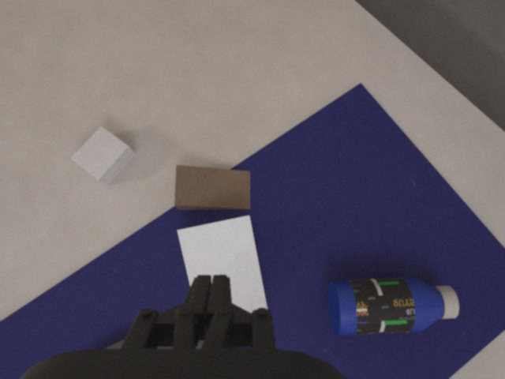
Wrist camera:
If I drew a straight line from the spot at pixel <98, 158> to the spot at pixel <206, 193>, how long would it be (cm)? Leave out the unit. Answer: 12.0
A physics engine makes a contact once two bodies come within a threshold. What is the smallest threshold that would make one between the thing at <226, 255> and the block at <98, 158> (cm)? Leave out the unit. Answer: 10.5
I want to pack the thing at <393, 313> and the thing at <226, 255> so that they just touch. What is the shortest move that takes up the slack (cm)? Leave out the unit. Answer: 6.2
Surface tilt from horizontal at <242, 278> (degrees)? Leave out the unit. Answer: 26
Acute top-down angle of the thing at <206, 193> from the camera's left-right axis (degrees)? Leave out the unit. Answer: 0
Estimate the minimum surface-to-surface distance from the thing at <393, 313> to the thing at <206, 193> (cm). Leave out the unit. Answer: 11.2
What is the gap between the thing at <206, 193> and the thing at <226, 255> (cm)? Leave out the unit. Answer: 1.6
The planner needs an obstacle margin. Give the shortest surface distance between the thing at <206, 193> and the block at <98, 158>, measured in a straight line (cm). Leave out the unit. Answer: 5.5
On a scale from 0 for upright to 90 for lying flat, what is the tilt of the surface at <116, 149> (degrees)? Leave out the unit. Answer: 90
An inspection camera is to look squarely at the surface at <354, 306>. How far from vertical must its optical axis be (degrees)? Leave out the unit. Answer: 3
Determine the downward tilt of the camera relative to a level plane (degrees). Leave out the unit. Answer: 75
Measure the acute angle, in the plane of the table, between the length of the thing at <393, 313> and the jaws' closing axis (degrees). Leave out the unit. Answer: 3
